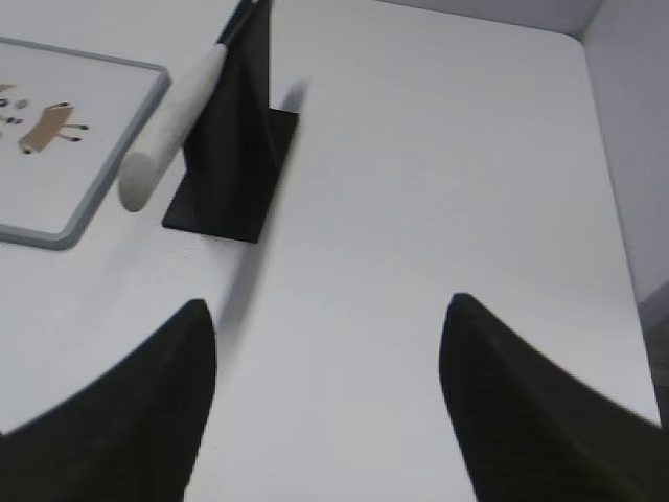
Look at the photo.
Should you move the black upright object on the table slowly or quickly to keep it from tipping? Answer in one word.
Slowly
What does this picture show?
A white tabletop holds a black stand with a pale rounded piece leaning against it, next to a grey-edged white board or tray with a few small items on it, while two dark, blurry gripper fingers show at the bottom.
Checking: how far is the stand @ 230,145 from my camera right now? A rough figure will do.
37 cm
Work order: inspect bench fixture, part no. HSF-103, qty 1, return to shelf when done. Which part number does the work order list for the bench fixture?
HSF-103
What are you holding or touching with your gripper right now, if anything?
Nothing; the gripper's fingers are apart with only empty table visible between them.
